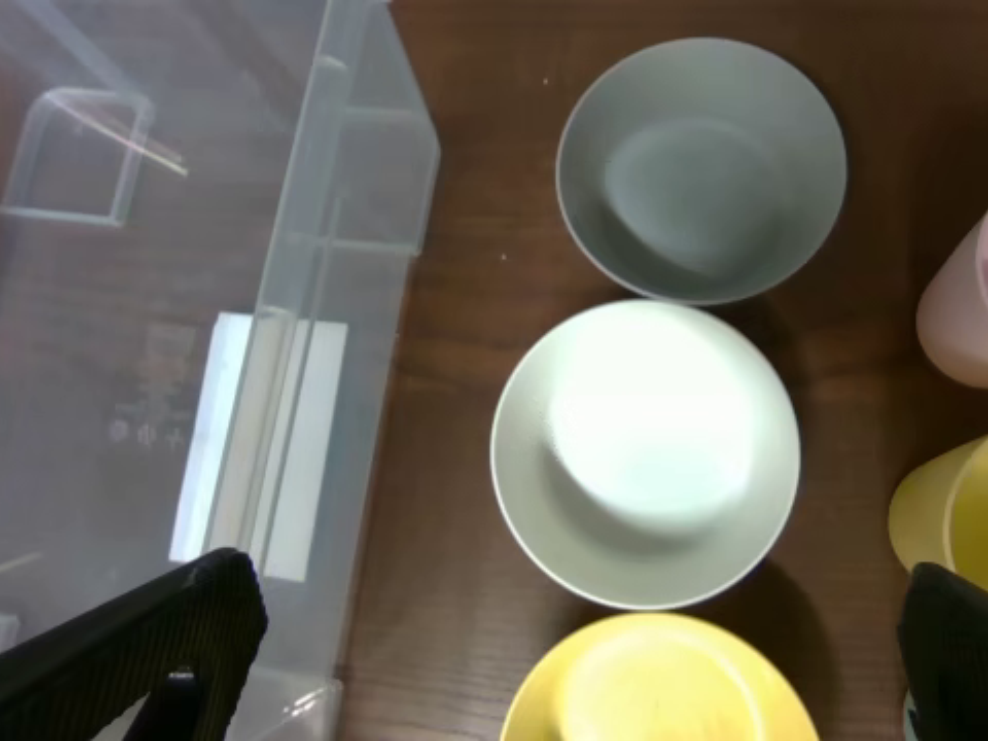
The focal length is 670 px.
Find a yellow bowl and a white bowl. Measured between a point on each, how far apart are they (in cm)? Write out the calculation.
Yellow bowl: pixel (651, 678), depth ~ 28.3 cm
White bowl: pixel (647, 435), depth ~ 30.2 cm
Difference across the image ~ 10.2 cm
Depth difference = 30.2 - 28.3 = 1.9 cm
Total distance = sqrt(difference across the image**2 + depth difference**2) = sqrt(10.2**2 + 1.9**2) = 10.4 cm
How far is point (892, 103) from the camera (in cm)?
31.9
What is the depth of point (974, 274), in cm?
22.5
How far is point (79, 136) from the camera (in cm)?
36.4
